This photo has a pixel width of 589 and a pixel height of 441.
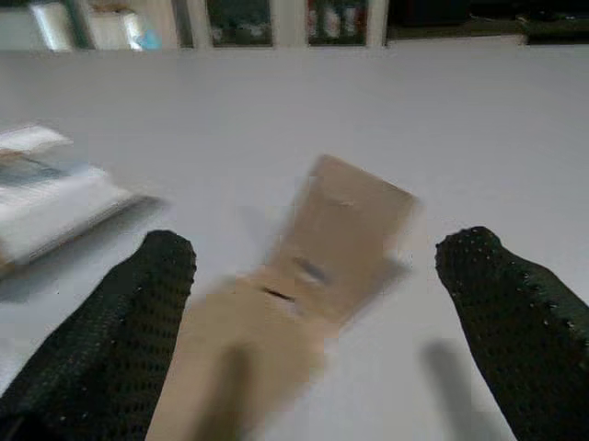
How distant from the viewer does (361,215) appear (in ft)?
0.550

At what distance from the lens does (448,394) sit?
0.134m

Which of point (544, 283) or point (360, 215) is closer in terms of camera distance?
point (544, 283)

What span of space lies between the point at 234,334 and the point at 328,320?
41 millimetres

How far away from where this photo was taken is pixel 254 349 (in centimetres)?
15.1

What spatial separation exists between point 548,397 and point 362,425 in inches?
3.07

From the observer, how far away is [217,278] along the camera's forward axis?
7.53 inches

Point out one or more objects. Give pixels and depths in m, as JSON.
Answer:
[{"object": "brown cardboard", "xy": [312, 266], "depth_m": 0.178}]

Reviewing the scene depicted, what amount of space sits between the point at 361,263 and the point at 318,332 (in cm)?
3.5

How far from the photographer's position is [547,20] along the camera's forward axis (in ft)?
3.641

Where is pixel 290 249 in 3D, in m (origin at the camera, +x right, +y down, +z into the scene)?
(-0.002, 0.017, 0.187)

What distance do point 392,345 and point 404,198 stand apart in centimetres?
6.2

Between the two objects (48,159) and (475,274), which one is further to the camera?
(48,159)

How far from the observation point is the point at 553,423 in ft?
0.209

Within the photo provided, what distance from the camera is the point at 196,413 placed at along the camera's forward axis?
0.429 feet

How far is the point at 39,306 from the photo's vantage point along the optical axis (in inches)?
7.04

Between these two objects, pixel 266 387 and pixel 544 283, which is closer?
pixel 544 283

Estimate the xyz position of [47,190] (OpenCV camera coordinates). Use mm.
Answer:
(-127, -13, 191)
